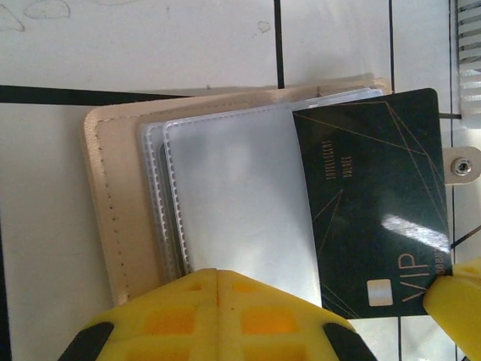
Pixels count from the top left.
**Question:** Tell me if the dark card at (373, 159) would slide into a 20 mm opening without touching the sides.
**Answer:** nope

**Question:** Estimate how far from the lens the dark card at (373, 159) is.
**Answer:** approx. 12.2 cm

